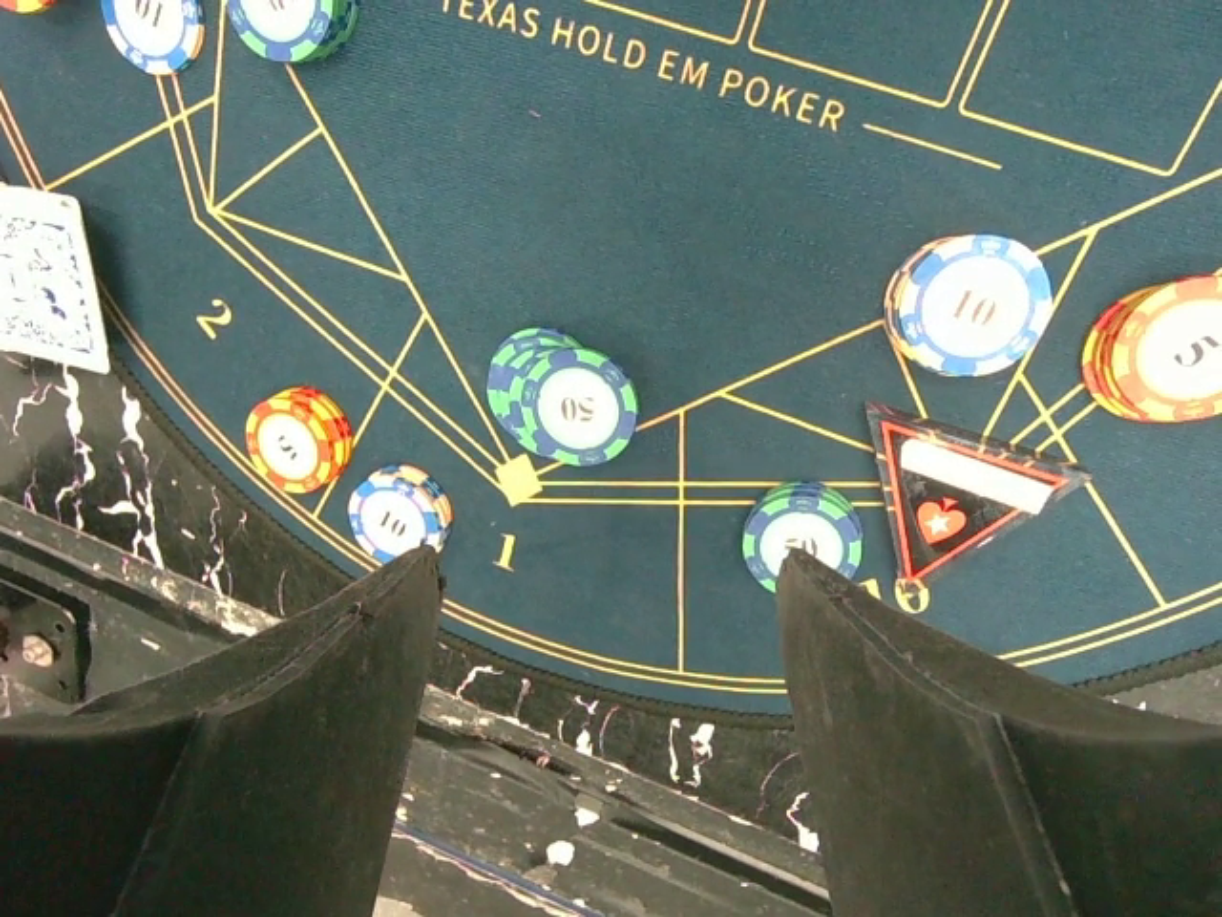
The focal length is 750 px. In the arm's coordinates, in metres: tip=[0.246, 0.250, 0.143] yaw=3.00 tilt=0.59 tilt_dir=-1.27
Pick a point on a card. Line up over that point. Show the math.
Card: at (48, 287)
Going straight down, the gripper lands at: (705, 410)
Error right in the picture ≈ -0.257 m
Error up in the picture ≈ 0.037 m
Picture right, in the arm's axes = (cos(yaw), sin(yaw)) = (cos(3.00), sin(3.00)) = (-0.990, 0.141)
Picture up, in the arm's axes = (-sin(yaw), cos(yaw)) = (-0.141, -0.990)
Move = error right × picture right + error up × picture up = -0.257 × (-0.990, 0.141) + 0.037 × (-0.141, -0.990) = (0.249, -0.073) m
New position = tip + move = (0.246, 0.250) + (0.249, -0.073) = (0.495, 0.177) m
Distance to move = √(0.249² + (-0.073)²) = 0.259 m
Lined up before moving (within 0.02 m)? 0.259 ≥ 0.02, so no
